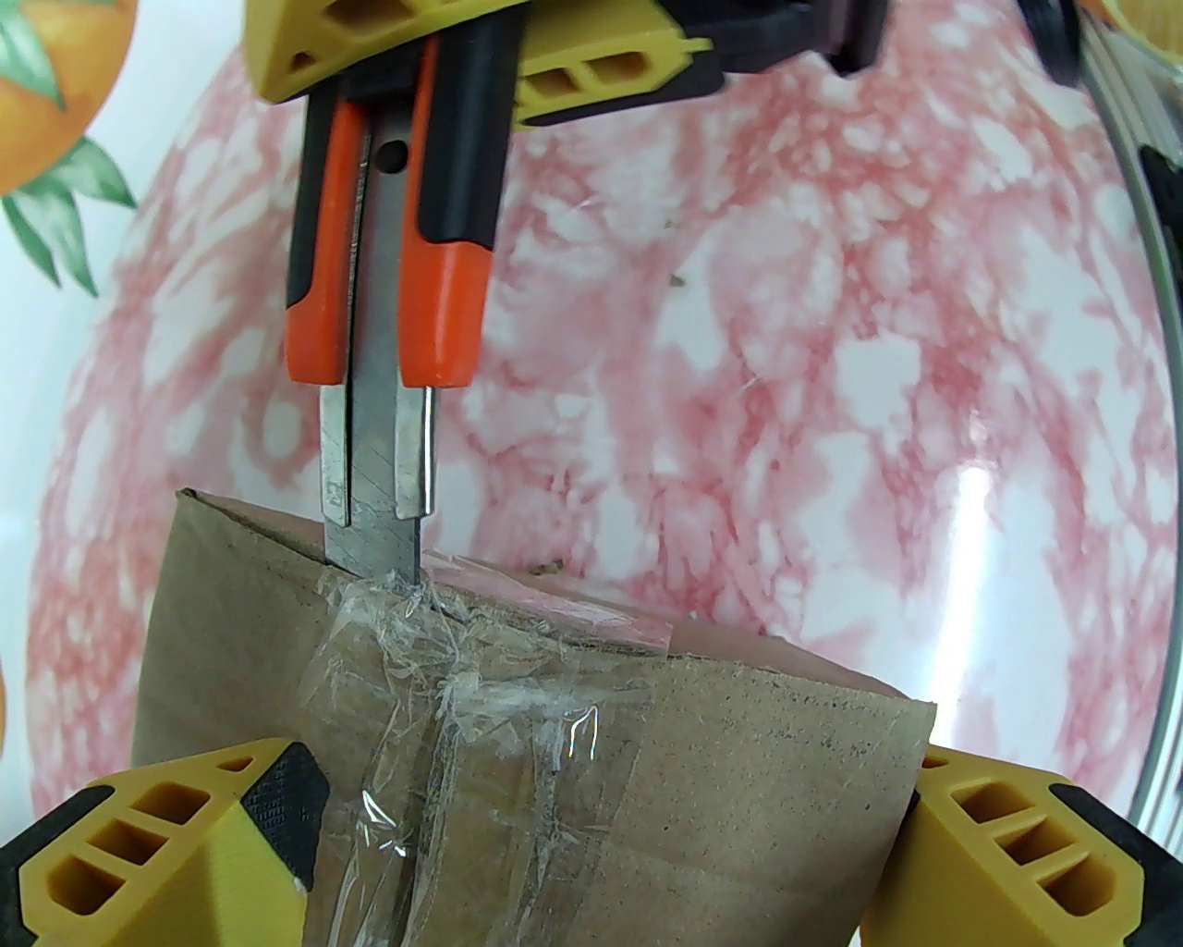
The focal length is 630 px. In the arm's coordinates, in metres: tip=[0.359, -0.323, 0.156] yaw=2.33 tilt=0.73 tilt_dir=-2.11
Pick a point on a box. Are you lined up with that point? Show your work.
Box: pixel (728, 800)
Where the gripper would land if lowered straight down: (544, 764)
Error right in the picture ≈ 0.028 m
Error up in the picture ≈ -0.002 m
Picture right, in the arm's axes = (cos(yaw), sin(yaw)) = (cos(2.33), sin(2.33)) = (-0.688, 0.725)
Picture up, in the arm's axes = (-sin(yaw), cos(yaw)) = (-0.725, -0.688)
Move = error right · picture right + error up · picture up = 0.028 · (-0.688, 0.725) + (-0.002) · (-0.725, -0.688) = (-0.018, 0.022) m
Target = tip + move = (0.359, -0.323) + (-0.018, 0.022) = (0.341, -0.301) m
Length of the move = √((-0.018)² + 0.022²) = 0.028 m
Lined up (within 0.02 m)? 0.028 ≥ 0.02, so no
